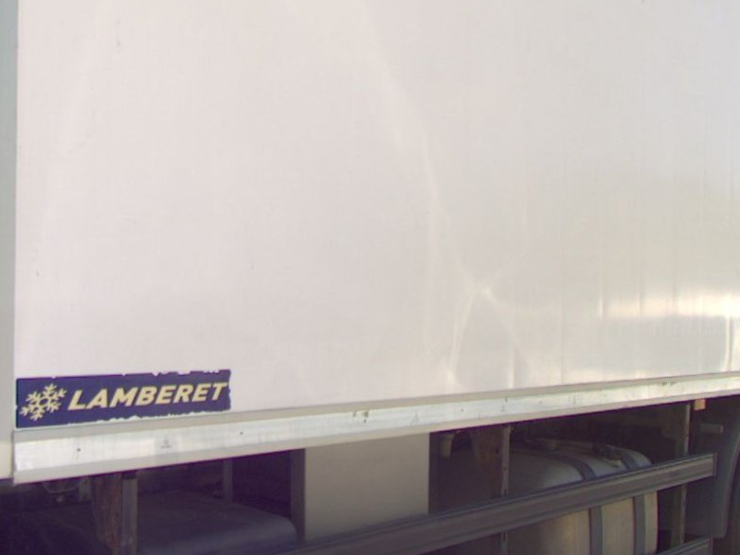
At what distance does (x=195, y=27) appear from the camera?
194 cm

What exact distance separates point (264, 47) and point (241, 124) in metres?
0.18

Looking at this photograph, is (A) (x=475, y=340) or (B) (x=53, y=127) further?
(A) (x=475, y=340)

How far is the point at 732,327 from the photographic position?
4.62 m

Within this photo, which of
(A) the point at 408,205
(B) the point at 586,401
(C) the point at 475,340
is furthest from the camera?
(B) the point at 586,401

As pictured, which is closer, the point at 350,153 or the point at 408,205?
the point at 350,153

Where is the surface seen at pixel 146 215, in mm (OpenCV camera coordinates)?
(-458, -126, 1902)

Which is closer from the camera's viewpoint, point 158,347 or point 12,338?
point 12,338

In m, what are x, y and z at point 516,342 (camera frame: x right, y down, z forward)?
(0.46, 0.20, 3.20)

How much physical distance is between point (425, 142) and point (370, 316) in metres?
0.54

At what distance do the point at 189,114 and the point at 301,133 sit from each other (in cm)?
51

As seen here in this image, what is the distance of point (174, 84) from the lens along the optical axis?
6.46 ft

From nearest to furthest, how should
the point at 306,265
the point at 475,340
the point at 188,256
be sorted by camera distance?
the point at 188,256 < the point at 306,265 < the point at 475,340

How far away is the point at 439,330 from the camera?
2868 mm

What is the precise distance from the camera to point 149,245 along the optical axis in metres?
2.01

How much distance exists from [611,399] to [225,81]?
223 cm

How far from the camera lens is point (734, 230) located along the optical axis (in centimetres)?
465

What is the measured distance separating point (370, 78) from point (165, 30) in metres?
0.82

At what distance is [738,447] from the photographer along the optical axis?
4.86 m

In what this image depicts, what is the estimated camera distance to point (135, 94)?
1831mm

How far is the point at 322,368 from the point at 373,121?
0.68m

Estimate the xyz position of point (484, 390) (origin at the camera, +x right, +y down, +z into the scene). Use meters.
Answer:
(0.34, 0.34, 3.02)

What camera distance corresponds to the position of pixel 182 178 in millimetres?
2104
